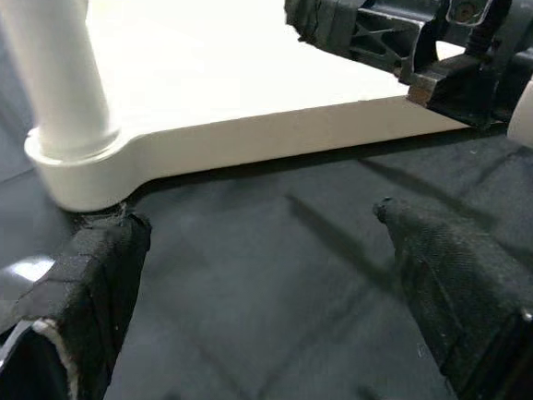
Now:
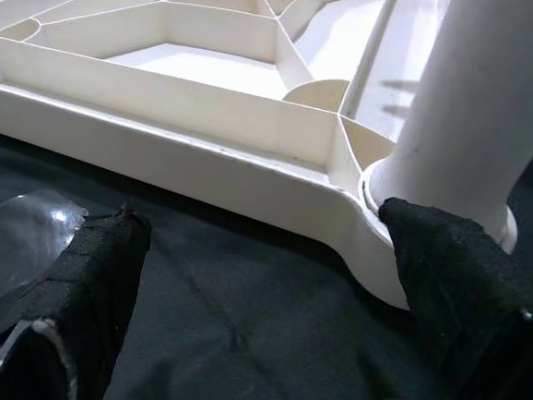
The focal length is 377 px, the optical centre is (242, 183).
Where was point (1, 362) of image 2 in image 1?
on the gripper
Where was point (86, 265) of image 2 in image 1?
on the gripper
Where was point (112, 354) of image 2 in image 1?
on the gripper
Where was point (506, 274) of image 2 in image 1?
on the gripper
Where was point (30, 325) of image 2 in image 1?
on the gripper
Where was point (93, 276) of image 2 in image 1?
on the gripper
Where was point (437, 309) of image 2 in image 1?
on the gripper
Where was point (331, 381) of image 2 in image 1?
out of view
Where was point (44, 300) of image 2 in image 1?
on the gripper
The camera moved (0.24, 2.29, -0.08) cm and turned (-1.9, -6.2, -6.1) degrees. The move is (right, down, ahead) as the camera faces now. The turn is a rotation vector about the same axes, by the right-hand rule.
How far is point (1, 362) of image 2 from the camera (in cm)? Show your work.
Same point in image 1: it moves with the camera, so can't triangulate
Estimated depth ≈ 5.2 cm
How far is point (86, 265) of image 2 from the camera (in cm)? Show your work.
Same point in image 1: it moves with the camera, so can't triangulate
Estimated depth ≈ 6.8 cm
